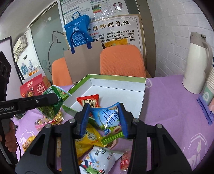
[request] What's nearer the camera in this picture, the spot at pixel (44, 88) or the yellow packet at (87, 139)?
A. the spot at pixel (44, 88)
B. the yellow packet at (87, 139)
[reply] B.
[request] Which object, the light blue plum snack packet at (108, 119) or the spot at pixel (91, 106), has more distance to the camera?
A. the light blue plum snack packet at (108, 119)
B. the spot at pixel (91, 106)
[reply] B.
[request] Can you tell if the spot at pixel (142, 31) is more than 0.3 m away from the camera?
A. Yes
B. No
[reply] A.
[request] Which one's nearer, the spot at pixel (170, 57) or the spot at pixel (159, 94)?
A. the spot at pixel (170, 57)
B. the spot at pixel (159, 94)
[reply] B.
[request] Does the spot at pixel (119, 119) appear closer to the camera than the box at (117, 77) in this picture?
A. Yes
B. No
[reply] A.
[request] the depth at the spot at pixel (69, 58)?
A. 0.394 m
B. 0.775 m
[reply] B.
